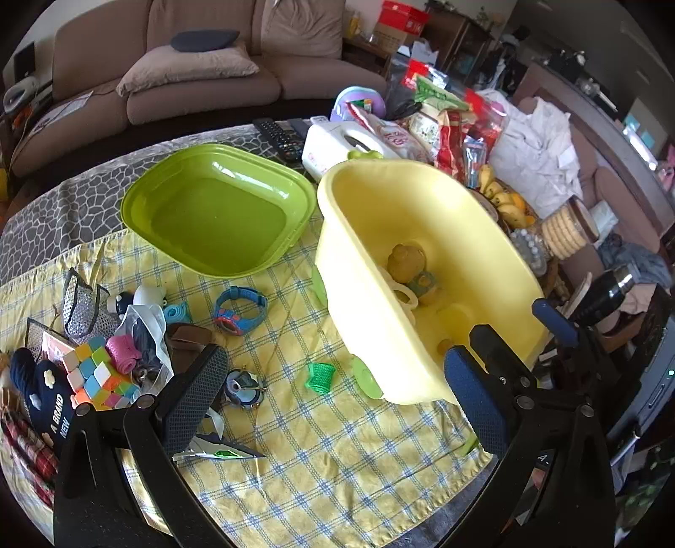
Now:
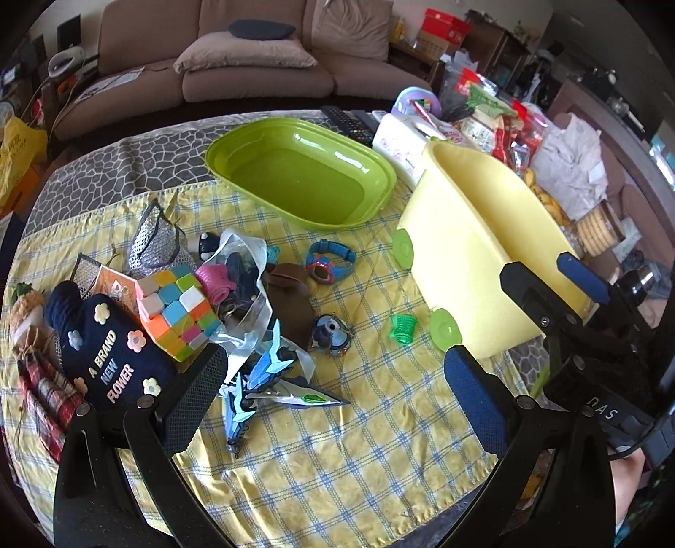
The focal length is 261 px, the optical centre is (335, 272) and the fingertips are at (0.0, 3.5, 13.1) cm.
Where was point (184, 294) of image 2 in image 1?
[97, 369]
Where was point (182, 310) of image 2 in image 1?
[97, 385]
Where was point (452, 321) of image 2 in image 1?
[369, 371]
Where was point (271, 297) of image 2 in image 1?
[175, 362]
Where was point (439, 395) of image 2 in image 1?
[366, 442]
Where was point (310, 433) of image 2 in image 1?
[229, 482]
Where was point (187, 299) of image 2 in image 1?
[99, 374]
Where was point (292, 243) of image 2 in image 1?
[205, 291]
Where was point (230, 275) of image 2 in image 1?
[137, 341]
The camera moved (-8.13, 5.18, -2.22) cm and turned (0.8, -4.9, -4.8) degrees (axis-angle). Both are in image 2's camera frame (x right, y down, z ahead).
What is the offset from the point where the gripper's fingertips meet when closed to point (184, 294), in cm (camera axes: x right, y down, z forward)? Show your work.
Same point in image 1: (97, 369)
Lens distortion: too large to triangulate
Estimated depth ≈ 17.8 cm
Right of the camera ≈ -11.7 cm
Down from the camera ≈ 1.8 cm
Offset = (right, down, depth) − fingertips = (-11.7, 1.8, 17.8) − (0.0, 3.5, 13.1) = (-11.7, -1.7, 4.7) cm
Between the fingers? no
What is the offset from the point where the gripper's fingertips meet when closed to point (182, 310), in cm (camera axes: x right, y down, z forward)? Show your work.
Same point in image 1: (97, 385)
Lens distortion: too large to triangulate
Estimated depth ≈ 17.1 cm
Right of the camera ≈ -11.5 cm
Down from the camera ≈ 2.9 cm
Offset = (right, down, depth) − fingertips = (-11.5, 2.9, 17.1) − (0.0, 3.5, 13.1) = (-11.5, -0.6, 4.0) cm
Between the fingers? no
